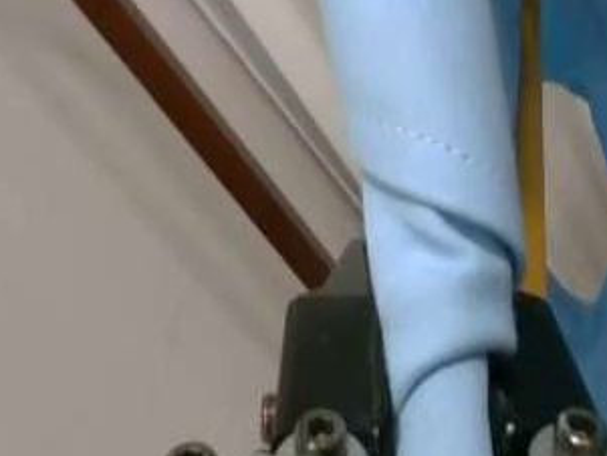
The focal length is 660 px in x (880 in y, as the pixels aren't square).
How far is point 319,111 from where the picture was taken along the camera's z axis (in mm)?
1222

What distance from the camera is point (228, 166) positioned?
2.579 feet

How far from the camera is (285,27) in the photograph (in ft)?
3.82

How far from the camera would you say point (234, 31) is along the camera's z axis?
3.818ft

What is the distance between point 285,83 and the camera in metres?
1.20
